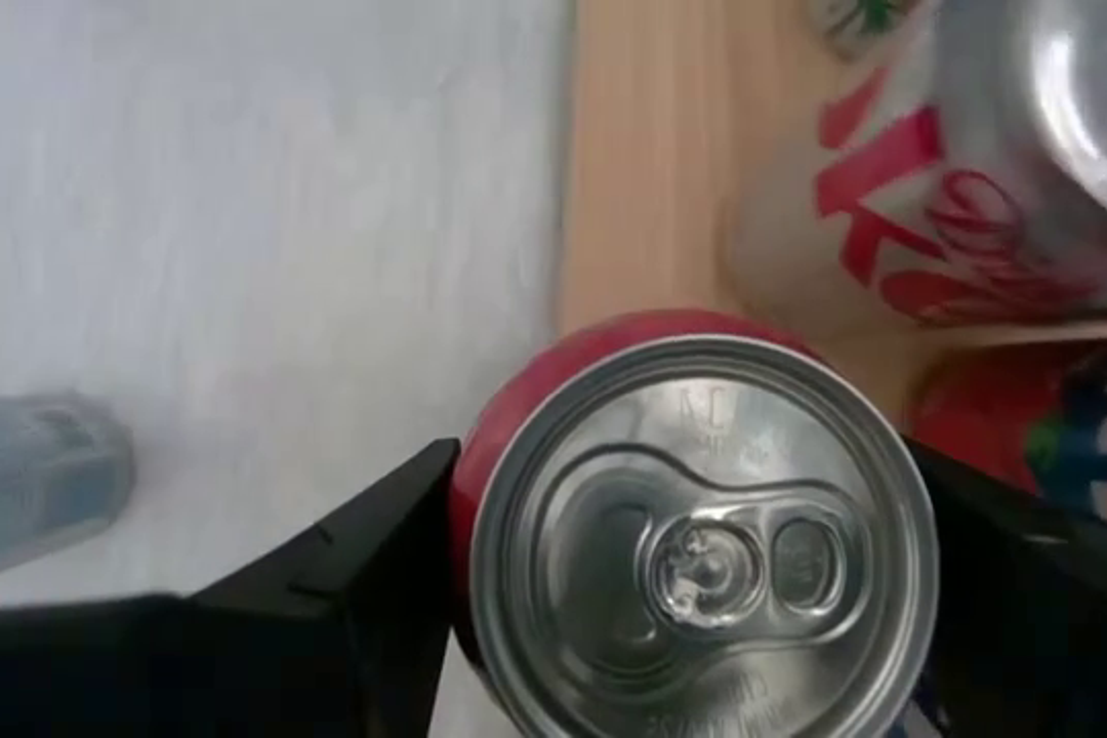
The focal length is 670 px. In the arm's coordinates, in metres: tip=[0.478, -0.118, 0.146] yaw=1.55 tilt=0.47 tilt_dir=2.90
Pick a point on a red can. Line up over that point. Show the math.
Red can: pixel (695, 538)
Going straight down, the gripper lands at: (673, 483)
Offset right in the picture: about -0.003 m
Offset up in the picture: about -0.004 m
Picture right, in the arm's axes = (cos(yaw), sin(yaw)) = (cos(1.55), sin(1.55)) = (0.021, 1.000)
Picture up, in the arm's axes = (-sin(yaw), cos(yaw)) = (-1.000, 0.021)
Move = offset right * picture right + offset up * picture up = -0.003 * (0.021, 1.000) + (-0.004) * (-1.000, 0.021) = (0.004, -0.003) m
Target = tip + move = (0.478, -0.118) + (0.004, -0.003) = (0.482, -0.121) m
Distance to move = sqrt(0.004^2 + (-0.003)^2) = 0.005 m
Lined up already (within 0.02 m)? 0.005 < 0.02, so yes
